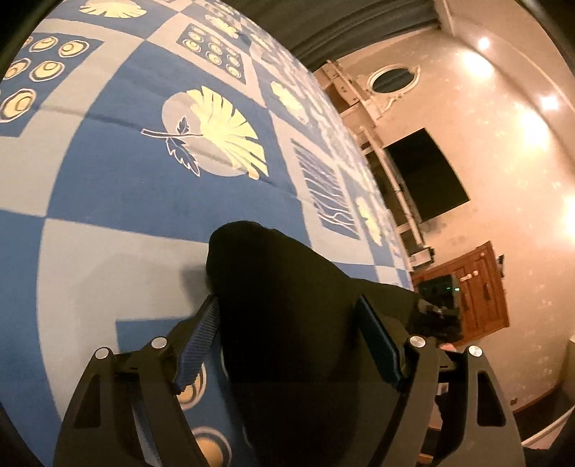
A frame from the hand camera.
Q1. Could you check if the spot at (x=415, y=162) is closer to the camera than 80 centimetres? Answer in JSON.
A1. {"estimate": false}

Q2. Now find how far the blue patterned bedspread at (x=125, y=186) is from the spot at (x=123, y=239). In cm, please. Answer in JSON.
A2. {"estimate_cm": 3.2}

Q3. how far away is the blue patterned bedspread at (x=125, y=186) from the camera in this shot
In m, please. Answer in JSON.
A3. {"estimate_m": 0.097}

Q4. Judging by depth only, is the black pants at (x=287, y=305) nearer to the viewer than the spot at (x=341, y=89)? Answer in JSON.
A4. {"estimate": true}

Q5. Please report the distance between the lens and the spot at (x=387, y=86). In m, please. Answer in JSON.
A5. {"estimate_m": 2.092}

